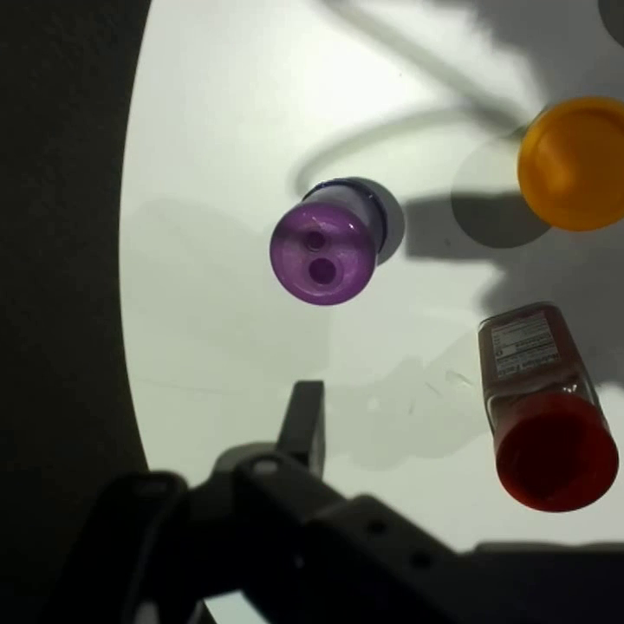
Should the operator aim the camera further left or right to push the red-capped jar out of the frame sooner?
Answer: left
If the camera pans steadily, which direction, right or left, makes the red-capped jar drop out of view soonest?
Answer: left
